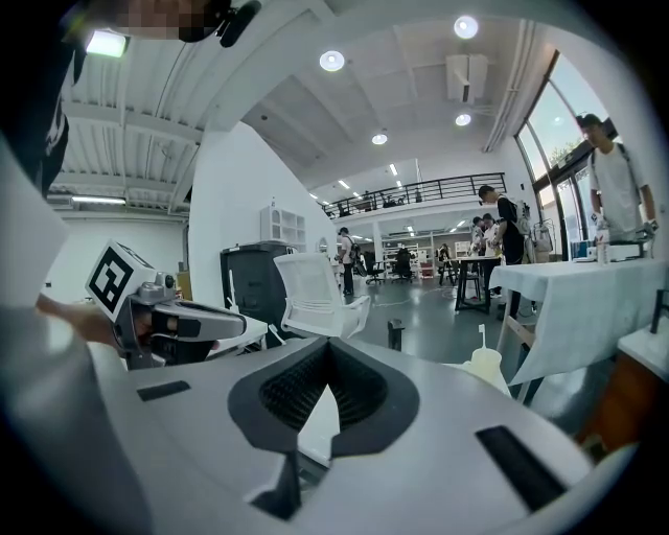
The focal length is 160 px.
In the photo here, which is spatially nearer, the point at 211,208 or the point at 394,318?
the point at 211,208

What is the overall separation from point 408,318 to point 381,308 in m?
0.625

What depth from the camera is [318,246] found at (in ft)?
13.266

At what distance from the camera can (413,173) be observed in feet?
17.421

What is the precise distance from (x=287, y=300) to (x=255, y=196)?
7.494ft

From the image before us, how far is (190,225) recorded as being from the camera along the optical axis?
1143 mm

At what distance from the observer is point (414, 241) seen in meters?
5.736

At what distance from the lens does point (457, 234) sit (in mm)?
5127

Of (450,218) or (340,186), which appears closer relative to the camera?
(450,218)

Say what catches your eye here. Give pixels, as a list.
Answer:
- bottle (482, 367)

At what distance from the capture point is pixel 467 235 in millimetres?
4937

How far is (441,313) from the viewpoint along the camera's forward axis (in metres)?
1.912

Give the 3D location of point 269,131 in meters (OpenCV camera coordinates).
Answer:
(-2.168, -4.630, 4.404)

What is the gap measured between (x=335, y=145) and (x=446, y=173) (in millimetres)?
4377

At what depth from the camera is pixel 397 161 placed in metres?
5.049

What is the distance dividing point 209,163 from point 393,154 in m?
6.002

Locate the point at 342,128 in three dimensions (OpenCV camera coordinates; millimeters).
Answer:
(414, -4800, 4625)

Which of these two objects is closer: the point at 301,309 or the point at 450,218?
the point at 301,309
